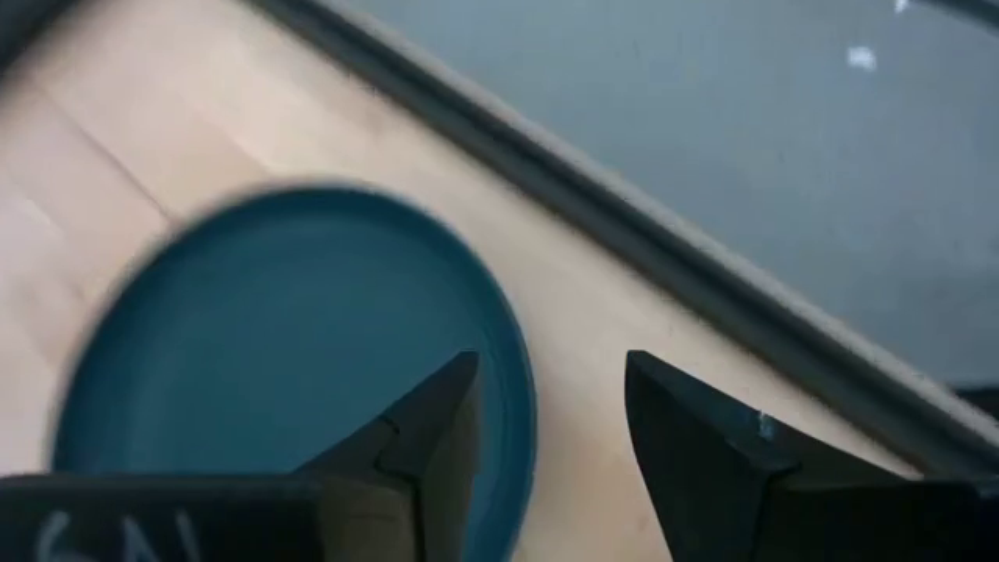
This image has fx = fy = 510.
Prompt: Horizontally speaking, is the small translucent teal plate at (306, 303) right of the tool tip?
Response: no

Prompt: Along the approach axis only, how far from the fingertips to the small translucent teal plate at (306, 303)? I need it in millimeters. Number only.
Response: 92

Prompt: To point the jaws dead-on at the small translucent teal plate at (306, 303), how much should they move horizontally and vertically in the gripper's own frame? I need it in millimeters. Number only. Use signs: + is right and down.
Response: -90, 24

